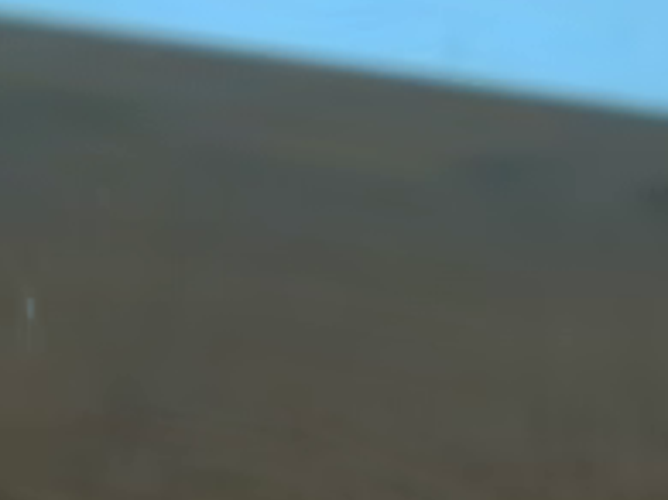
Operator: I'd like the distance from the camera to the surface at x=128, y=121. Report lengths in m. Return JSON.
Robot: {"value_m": 0.558}
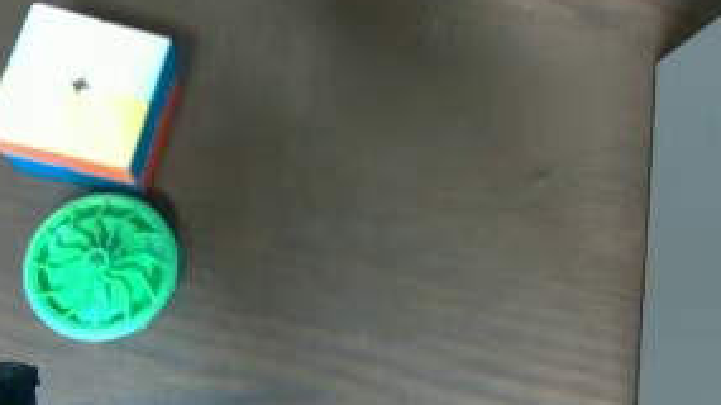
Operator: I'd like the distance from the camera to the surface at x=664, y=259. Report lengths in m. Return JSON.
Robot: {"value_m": 0.341}
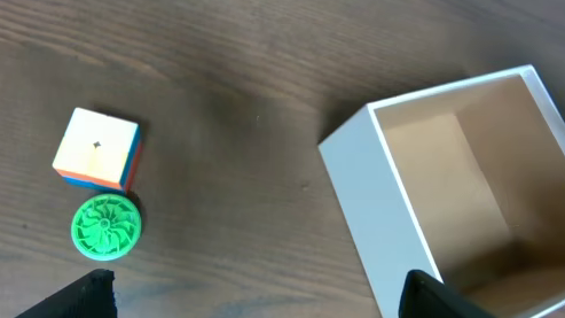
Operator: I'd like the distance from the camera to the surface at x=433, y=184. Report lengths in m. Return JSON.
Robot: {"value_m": 0.408}
